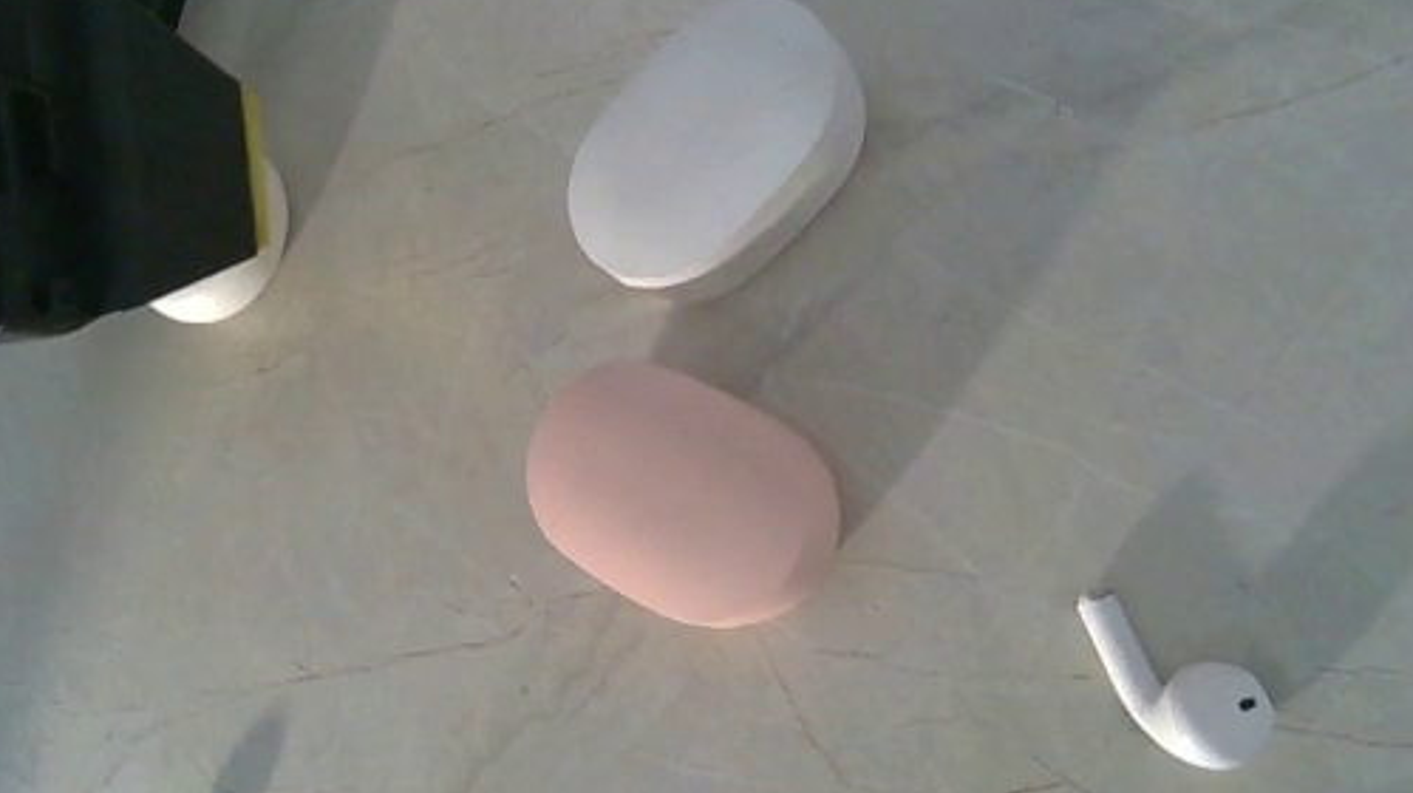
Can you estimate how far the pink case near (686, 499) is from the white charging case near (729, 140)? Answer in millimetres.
That's roughly 65 mm.
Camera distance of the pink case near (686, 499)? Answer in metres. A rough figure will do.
Looks like 0.20 m.
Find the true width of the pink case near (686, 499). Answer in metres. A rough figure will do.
It's about 0.04 m across.
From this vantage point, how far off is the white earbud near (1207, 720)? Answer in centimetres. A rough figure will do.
About 17 cm.
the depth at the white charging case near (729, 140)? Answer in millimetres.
199 mm or so.
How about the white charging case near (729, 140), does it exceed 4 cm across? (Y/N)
Y
